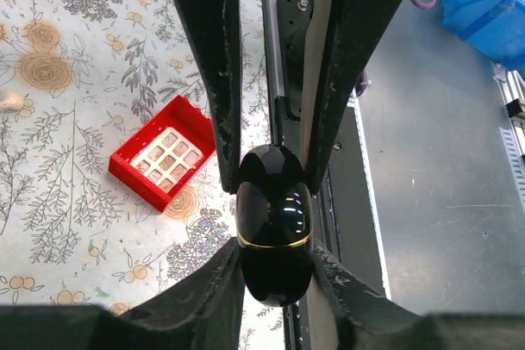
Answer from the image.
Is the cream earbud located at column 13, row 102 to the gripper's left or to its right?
left

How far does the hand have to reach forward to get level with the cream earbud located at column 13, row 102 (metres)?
0.184 metres

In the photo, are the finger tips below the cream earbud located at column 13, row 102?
yes

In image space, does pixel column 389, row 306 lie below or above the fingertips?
below

